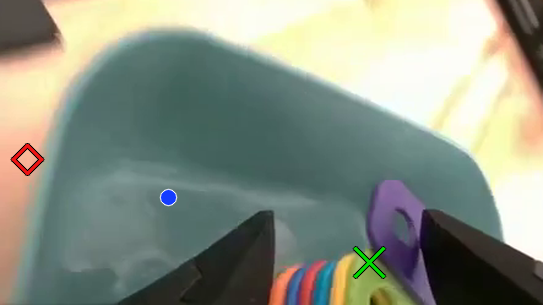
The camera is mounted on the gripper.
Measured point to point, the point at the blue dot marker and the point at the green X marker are 93 mm apart.
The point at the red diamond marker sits 150 mm from the camera.
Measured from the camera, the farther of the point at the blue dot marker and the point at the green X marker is the point at the blue dot marker.
